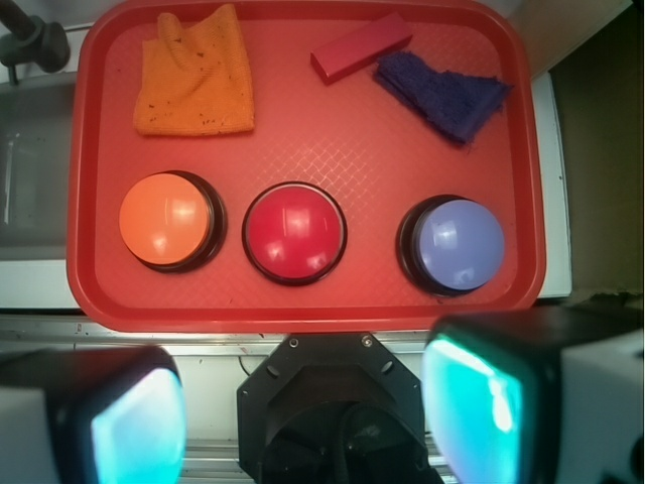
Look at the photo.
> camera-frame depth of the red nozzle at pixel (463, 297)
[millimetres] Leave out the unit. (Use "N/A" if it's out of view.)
N/A
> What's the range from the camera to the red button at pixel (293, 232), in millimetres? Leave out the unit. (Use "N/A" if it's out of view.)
256
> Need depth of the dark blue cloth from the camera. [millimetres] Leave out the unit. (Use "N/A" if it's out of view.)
283
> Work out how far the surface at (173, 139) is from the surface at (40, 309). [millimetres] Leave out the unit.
195
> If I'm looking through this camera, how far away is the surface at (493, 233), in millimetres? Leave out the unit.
258
